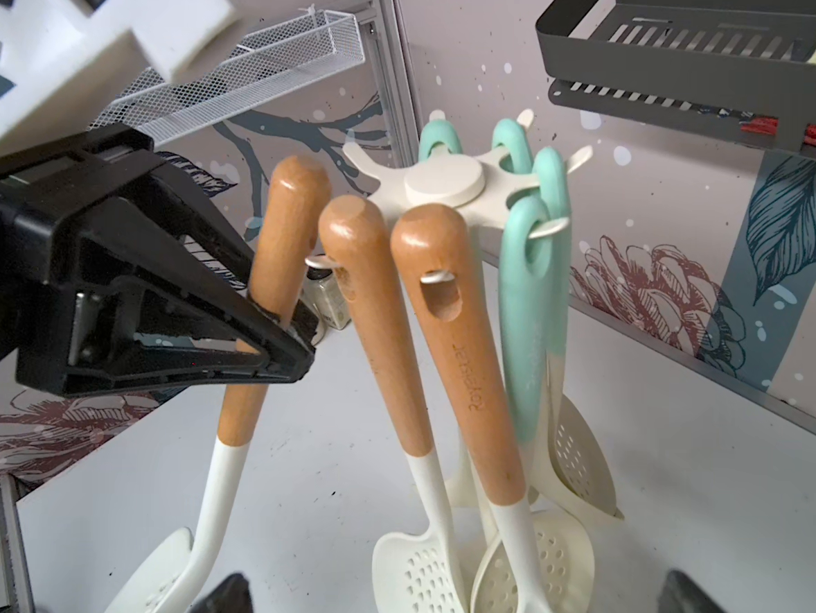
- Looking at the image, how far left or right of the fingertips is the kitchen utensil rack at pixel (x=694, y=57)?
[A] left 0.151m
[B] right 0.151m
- [B] right 0.151m
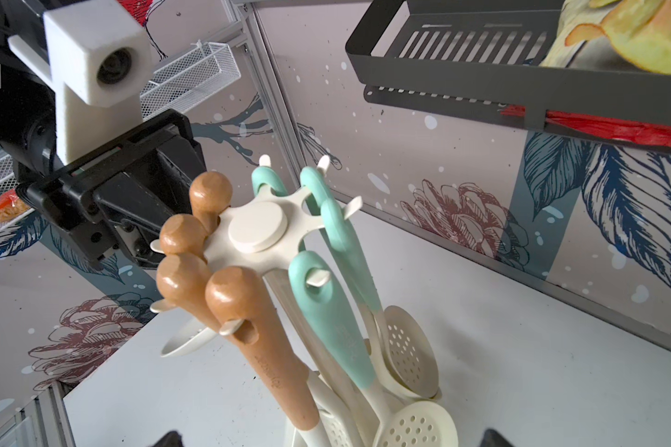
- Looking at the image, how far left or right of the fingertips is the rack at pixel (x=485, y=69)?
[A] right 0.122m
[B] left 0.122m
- [A] right 0.122m
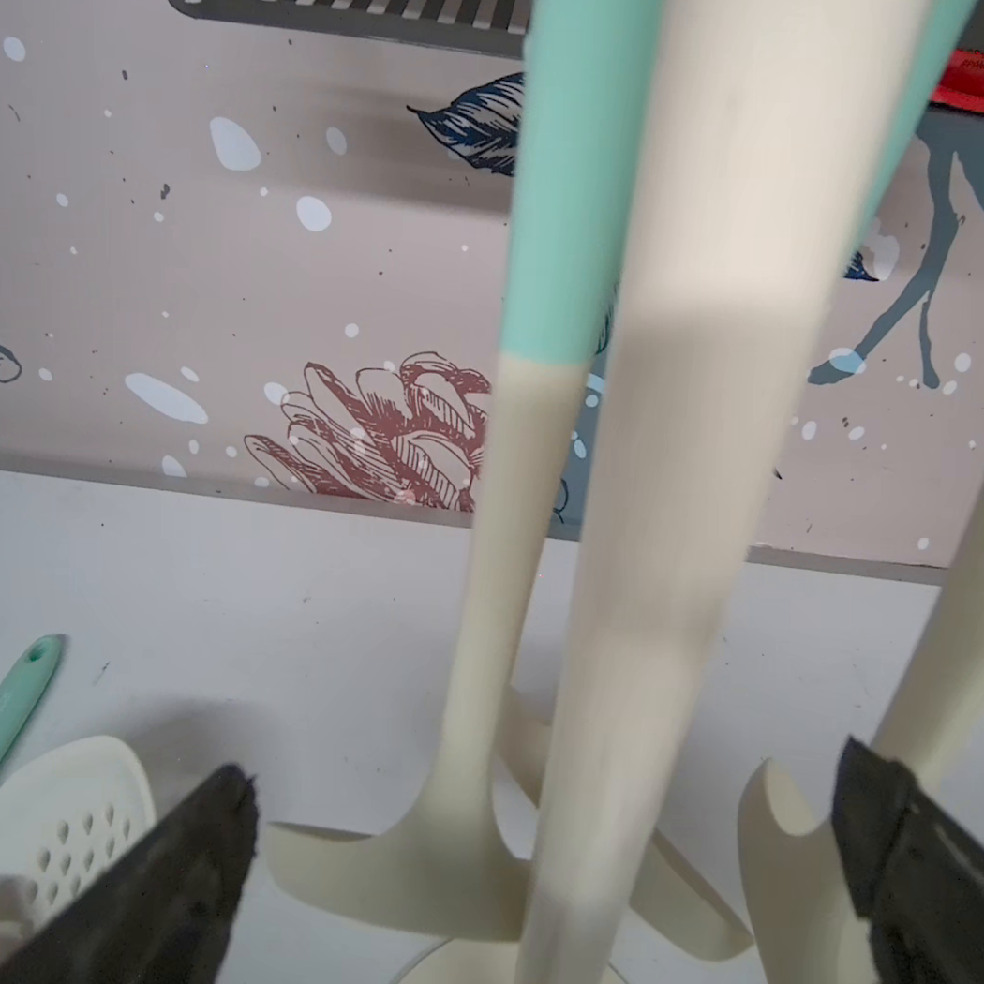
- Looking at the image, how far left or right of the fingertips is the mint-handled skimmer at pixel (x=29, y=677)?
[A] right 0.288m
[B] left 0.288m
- [B] left 0.288m
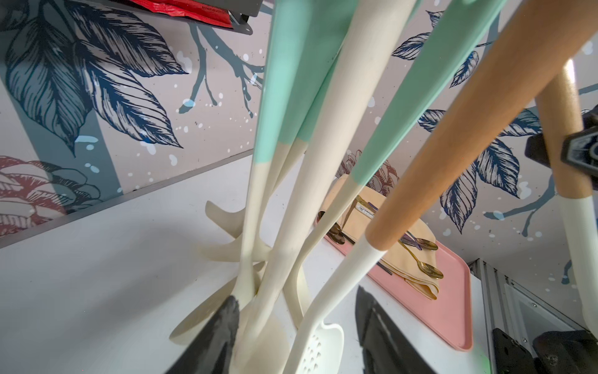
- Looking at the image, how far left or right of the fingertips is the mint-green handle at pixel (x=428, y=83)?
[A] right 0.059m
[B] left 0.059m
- [A] right 0.059m
